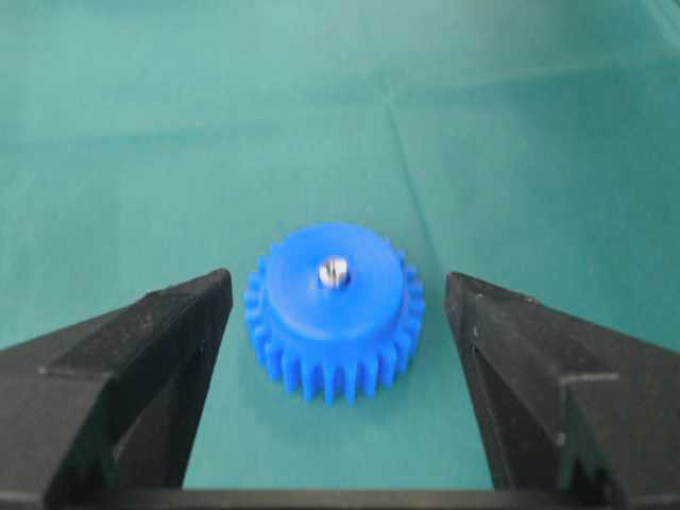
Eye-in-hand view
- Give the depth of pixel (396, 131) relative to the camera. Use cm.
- It's about 39.8 cm away.
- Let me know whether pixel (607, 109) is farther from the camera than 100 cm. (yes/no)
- no
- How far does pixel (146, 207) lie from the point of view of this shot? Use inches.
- Approximately 14.4 in.
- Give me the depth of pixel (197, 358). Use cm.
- Approximately 13.8 cm.
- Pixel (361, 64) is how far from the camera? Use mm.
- The camera is 428 mm from pixel (361, 64).
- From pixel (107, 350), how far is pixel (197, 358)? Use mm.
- 38 mm
